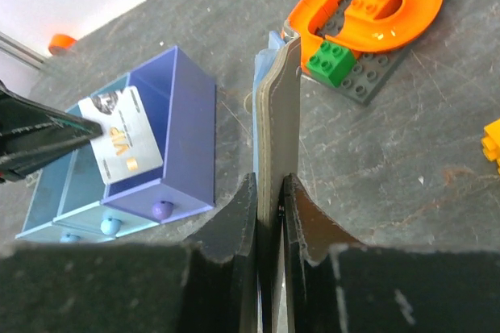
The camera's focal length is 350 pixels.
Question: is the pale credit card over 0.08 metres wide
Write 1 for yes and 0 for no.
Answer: 0

